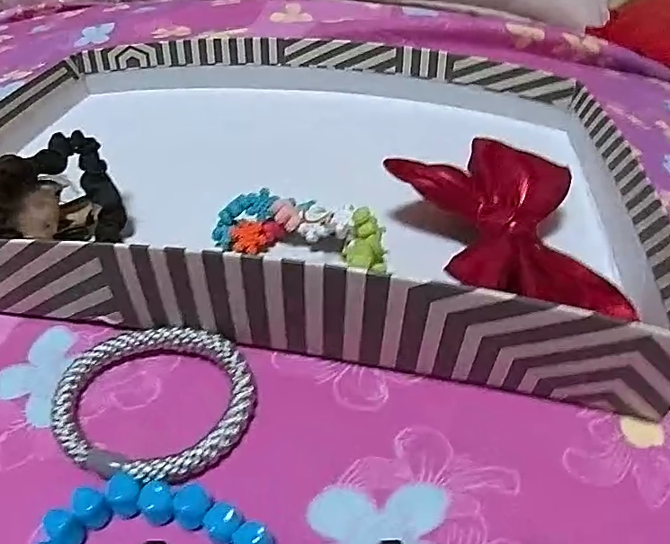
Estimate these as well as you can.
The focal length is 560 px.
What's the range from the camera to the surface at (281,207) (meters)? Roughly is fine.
0.21 meters
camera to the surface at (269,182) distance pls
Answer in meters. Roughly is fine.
0.25 meters
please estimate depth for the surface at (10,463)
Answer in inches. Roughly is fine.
5 inches
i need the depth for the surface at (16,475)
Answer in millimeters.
132 millimeters
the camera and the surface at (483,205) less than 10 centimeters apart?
no
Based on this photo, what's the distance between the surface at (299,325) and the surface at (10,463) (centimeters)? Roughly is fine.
10 centimeters
